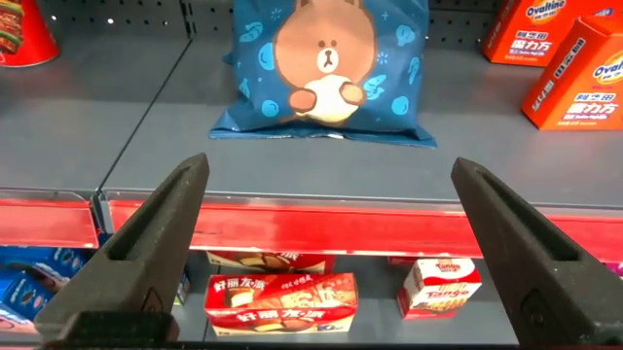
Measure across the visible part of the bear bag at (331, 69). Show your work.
True span ≈ 16.9 cm
Edges: (231, 65), (421, 73)
Apparent span = √((421 − 231)² + (73 − 65)²) = 190 px
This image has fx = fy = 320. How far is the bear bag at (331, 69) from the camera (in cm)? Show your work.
Distance = focal length × true span ÷ apparent span = 320 × 16.9 ÷ 190 = 28.5 cm
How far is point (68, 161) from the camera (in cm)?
27.2
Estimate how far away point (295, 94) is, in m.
0.270
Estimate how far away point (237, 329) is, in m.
0.534
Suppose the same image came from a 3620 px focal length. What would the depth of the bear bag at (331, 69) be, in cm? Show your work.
Distance = focal length × true span ÷ apparent span = 3620 × 16.9 ÷ 190 = 322.0 cm
